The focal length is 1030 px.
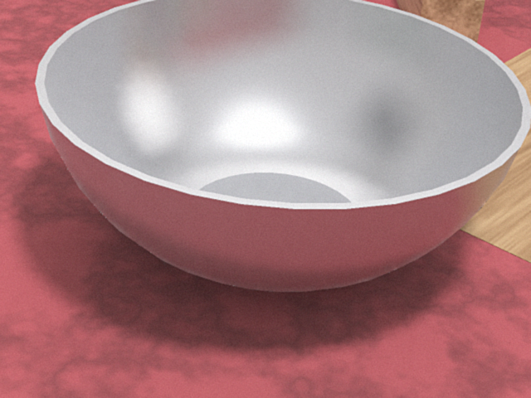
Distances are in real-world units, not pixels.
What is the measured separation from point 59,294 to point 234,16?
151 millimetres

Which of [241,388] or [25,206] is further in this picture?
[25,206]

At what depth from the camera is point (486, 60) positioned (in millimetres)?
401

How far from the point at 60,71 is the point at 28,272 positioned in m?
0.075

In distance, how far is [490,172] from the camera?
32.5cm

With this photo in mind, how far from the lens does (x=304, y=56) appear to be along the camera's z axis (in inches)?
17.76

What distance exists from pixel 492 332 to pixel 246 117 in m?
0.148

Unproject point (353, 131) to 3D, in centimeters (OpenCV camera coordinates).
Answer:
(3.8, -2.9, 44.2)

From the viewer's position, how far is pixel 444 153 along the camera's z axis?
0.411m

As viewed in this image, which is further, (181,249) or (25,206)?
(25,206)

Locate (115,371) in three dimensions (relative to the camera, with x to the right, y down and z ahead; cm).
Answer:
(-4.8, 5.5, 33.2)

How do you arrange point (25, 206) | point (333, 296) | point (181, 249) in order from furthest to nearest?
1. point (25, 206)
2. point (333, 296)
3. point (181, 249)

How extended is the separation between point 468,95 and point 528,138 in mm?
88

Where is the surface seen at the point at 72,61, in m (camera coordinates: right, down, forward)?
(-0.073, -0.052, 0.393)

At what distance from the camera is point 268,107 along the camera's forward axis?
0.450 m

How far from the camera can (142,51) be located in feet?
1.403

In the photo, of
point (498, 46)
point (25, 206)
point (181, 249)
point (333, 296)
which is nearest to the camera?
point (181, 249)

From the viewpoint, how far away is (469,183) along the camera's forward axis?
0.317m

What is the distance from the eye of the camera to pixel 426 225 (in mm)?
320

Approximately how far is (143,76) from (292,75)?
6.6 cm

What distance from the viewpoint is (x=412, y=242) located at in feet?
1.067

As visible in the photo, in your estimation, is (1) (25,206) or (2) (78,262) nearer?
(2) (78,262)

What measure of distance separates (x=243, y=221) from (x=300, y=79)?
0.526ft
